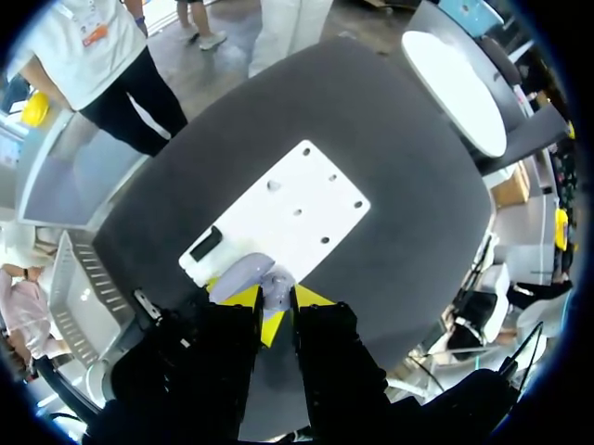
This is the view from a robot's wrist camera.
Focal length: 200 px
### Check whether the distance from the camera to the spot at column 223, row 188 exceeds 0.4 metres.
No

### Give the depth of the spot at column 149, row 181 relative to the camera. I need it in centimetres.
30.3 centimetres

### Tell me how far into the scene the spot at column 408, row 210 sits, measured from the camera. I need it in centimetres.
31.2 centimetres

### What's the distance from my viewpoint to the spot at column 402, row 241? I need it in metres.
0.306 metres

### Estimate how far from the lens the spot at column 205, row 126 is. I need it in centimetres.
31.7 centimetres

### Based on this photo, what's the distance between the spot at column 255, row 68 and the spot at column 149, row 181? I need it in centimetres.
108.3 centimetres

